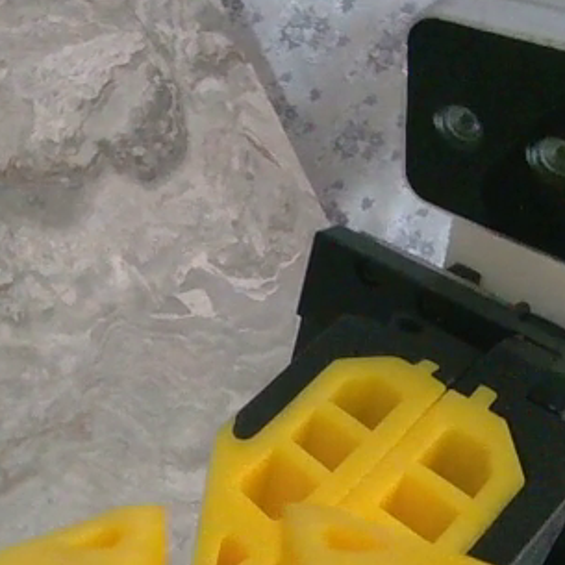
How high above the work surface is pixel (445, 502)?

It's 235 millimeters up.

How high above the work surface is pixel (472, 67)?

It's 258 millimeters up.

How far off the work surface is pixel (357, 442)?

It's 222 millimeters up.

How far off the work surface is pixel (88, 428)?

Its height is 0 millimeters.

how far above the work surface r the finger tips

I'd estimate 220 millimeters.

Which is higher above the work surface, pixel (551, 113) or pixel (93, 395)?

Pixel (551, 113) is higher.

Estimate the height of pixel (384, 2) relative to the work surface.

It's 108 millimeters up.

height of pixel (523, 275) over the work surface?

It's 245 millimeters up.

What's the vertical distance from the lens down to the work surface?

The camera is at 283 millimeters.

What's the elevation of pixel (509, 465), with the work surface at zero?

Its height is 244 millimeters.

